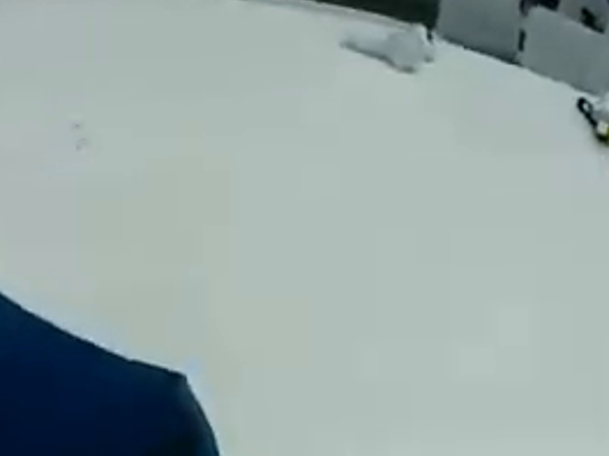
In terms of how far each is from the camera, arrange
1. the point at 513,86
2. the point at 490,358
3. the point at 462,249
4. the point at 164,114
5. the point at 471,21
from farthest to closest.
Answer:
the point at 471,21 > the point at 513,86 > the point at 164,114 > the point at 462,249 > the point at 490,358

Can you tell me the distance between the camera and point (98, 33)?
643 millimetres

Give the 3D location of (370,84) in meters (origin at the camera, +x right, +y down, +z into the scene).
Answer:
(0.097, -0.200, 0.662)

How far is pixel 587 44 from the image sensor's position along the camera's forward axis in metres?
1.037

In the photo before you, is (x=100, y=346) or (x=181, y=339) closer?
(x=100, y=346)

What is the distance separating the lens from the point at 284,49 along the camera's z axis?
69.9cm

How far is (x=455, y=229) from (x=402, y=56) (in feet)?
1.329

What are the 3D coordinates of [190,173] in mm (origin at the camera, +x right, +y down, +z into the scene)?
(-97, -47, 413)

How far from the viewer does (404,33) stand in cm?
76.9

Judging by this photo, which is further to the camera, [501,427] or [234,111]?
[234,111]

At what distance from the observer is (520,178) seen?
1.816 ft

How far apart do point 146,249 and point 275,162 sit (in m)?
0.165

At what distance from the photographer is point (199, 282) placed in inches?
12.66

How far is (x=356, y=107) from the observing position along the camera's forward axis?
0.589 meters

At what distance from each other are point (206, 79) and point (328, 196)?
0.250m

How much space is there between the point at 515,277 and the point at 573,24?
0.960 m

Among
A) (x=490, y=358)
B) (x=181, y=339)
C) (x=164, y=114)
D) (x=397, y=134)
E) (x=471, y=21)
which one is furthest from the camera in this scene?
(x=471, y=21)

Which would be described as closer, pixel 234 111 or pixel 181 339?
pixel 181 339

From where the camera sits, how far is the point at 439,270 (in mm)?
388

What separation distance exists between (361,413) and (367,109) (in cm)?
40.8

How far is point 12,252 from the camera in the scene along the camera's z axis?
0.302m

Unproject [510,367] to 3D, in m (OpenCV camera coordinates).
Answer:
(0.155, 0.096, 0.326)

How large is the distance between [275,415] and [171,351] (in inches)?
2.88
